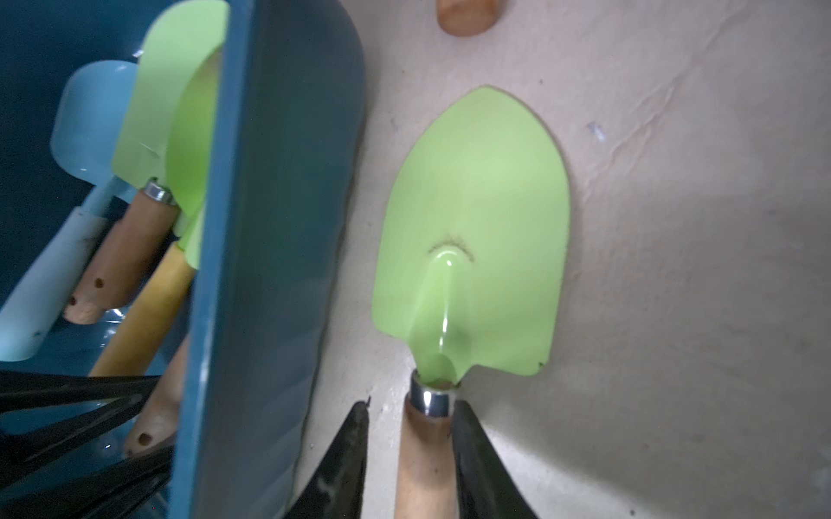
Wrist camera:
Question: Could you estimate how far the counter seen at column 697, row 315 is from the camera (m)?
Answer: 0.087 m

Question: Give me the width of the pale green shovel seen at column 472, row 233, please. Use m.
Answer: 0.070 m

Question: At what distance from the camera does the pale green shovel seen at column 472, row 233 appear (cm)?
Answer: 10.4 cm

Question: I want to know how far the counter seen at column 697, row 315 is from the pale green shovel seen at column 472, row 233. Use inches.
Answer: 2.8 in

